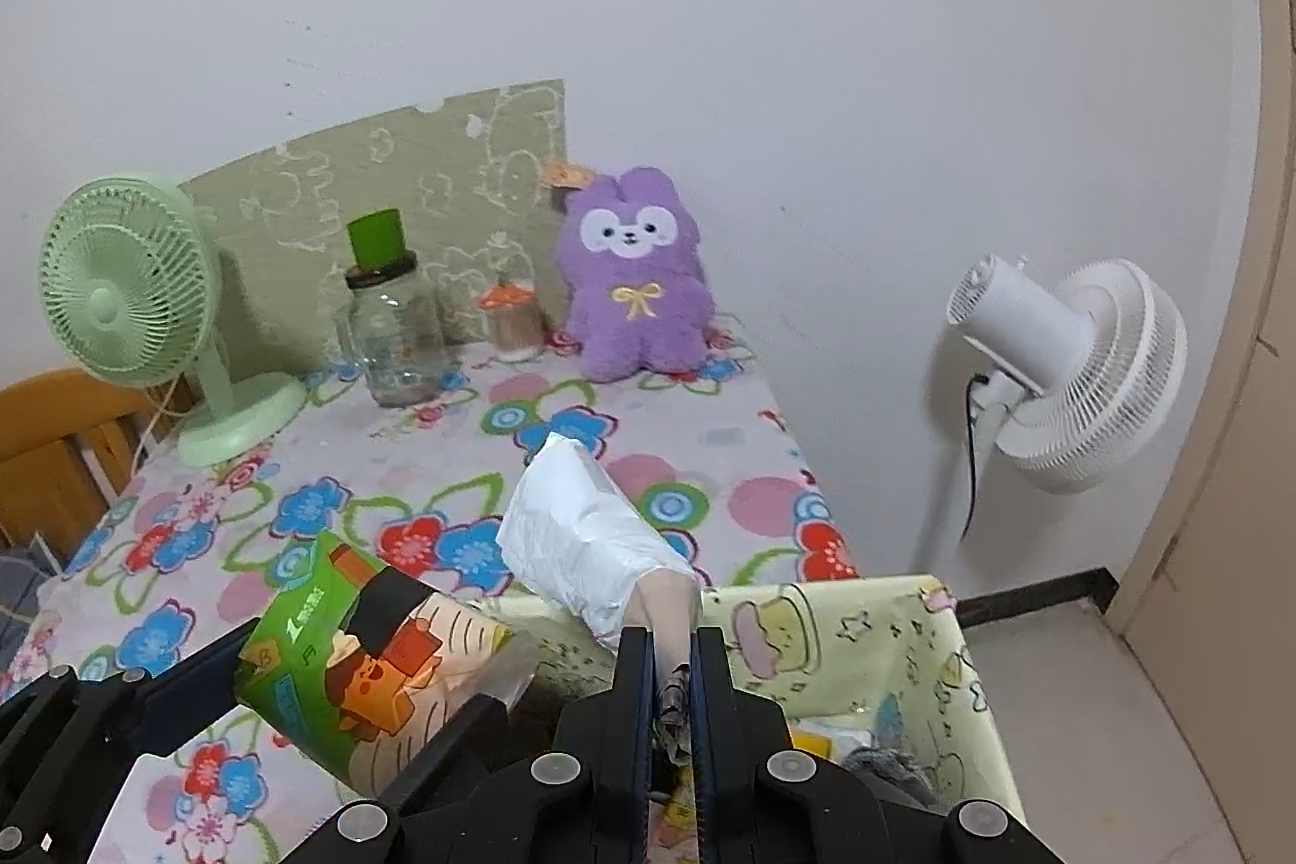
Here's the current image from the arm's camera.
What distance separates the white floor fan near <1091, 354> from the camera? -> around 52.6 centimeters
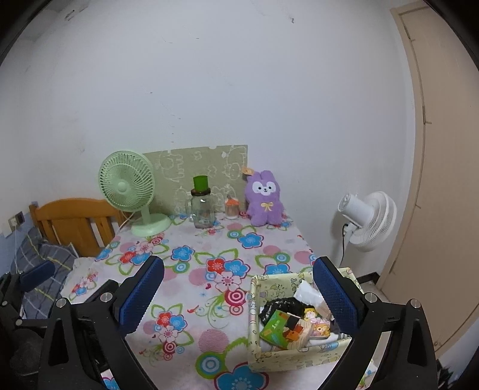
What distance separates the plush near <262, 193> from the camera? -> around 67.2 centimeters
